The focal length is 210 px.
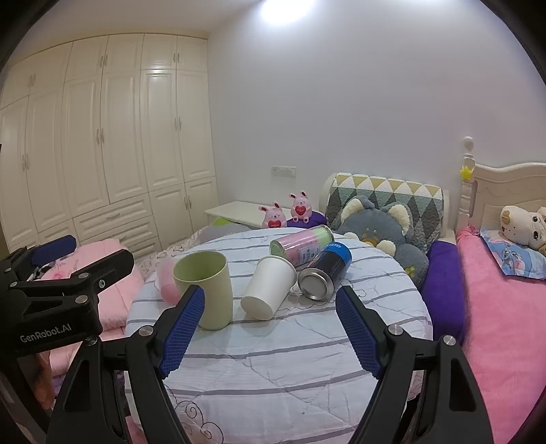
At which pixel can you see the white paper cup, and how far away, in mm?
(268, 289), 293 mm

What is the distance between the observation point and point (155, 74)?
1.344 m

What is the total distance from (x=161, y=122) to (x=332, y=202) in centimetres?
166.8

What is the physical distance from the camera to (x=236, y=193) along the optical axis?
2017 millimetres

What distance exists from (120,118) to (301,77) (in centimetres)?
151.5

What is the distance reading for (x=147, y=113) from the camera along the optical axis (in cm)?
145.0

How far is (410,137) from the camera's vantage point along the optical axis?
865 mm

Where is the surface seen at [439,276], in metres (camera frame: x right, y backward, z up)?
(0.566, -0.526, -0.143)

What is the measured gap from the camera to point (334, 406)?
0.154 m

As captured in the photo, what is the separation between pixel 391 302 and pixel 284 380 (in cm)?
21.1

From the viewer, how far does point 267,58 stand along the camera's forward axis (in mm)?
1236

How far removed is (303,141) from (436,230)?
39.72 inches

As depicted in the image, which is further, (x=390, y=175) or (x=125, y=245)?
(x=125, y=245)

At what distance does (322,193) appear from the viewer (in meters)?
1.214

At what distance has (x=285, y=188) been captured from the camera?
62.73 inches

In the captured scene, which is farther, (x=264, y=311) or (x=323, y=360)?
(x=264, y=311)

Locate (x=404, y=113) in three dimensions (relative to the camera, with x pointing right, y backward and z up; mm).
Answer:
(731, -831, 650)

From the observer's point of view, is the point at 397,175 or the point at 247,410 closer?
the point at 247,410
